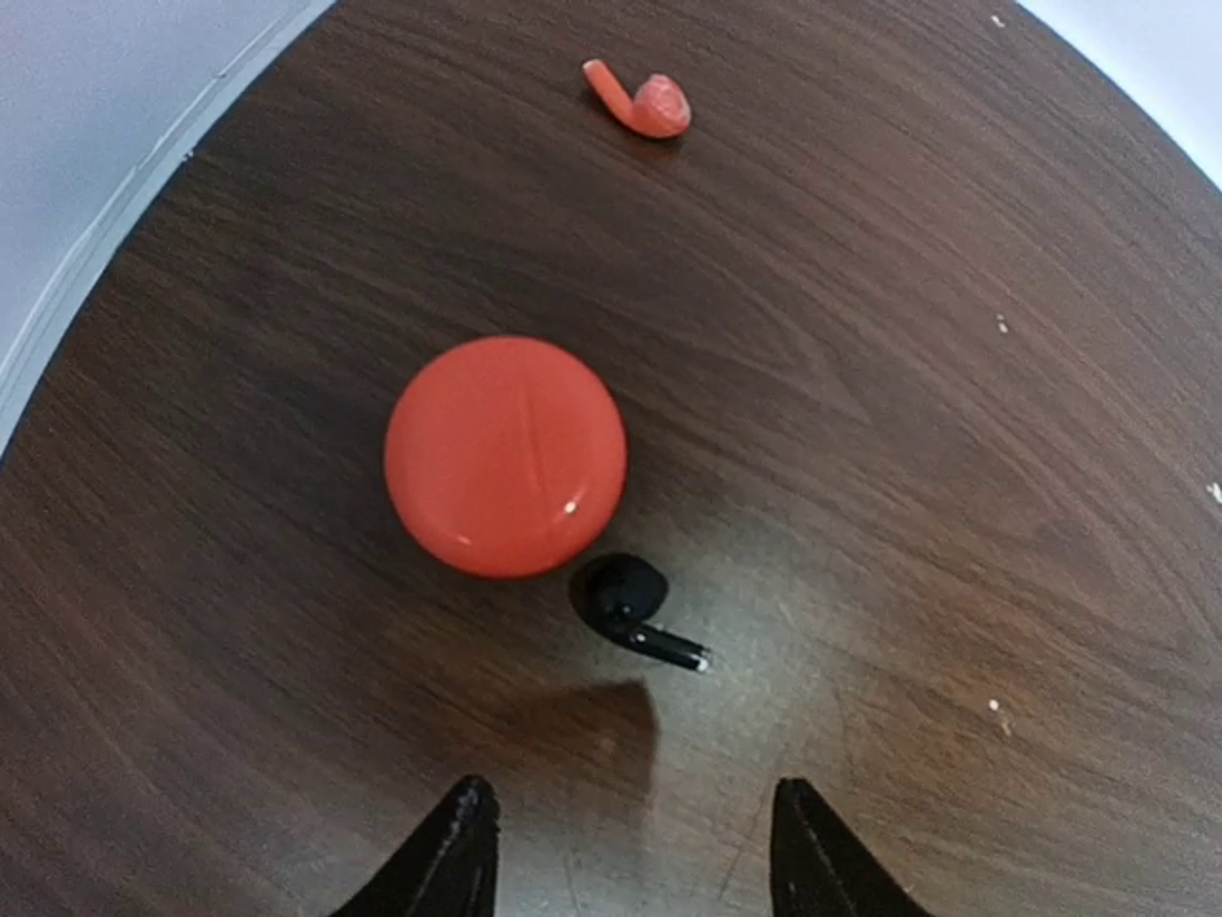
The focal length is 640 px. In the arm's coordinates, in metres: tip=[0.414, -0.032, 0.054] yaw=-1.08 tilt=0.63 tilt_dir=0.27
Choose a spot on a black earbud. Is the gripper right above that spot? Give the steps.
Black earbud: pixel (621, 591)
Going straight down, the gripper lands at: (602, 748)
Gap right in the image ≈ 0.003 m
Gap up in the image ≈ 0.037 m
Image right, in the arm's axes = (cos(yaw), sin(yaw)) = (cos(-1.08), sin(-1.08)) = (0.471, -0.882)
Image up, in the arm's axes = (-sin(yaw), cos(yaw)) = (0.882, 0.471)
Move = gap right × image right + gap up × image up = 0.003 × (0.471, -0.882) + 0.037 × (0.882, 0.471) = (0.034, 0.015) m
New position = tip + move = (0.414, -0.032) + (0.034, 0.015) = (0.448, -0.017) m
Distance to move = √(0.034² + 0.015²) = 0.037 m
Lined up (within 0.02 m)? 0.037 ≥ 0.02, so no
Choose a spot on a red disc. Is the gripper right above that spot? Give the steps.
Red disc: pixel (506, 447)
Going straight down, the gripper lands at: (602, 748)
Gap right in the image ≈ -0.022 m
Gap up in the image ≈ 0.064 m
Image right, in the arm's axes = (cos(yaw), sin(yaw)) = (cos(-1.08), sin(-1.08)) = (0.471, -0.882)
Image up, in the arm's axes = (-sin(yaw), cos(yaw)) = (0.882, 0.471)
Move = gap right × image right + gap up × image up = -0.022 × (0.471, -0.882) + 0.064 × (0.882, 0.471) = (0.046, 0.050) m
New position = tip + move = (0.414, -0.032) + (0.046, 0.050) = (0.460, 0.018) m
Distance to move = √(0.046² + 0.050²) = 0.068 m
Lined up (within 0.02 m)? 0.068 ≥ 0.02, so no
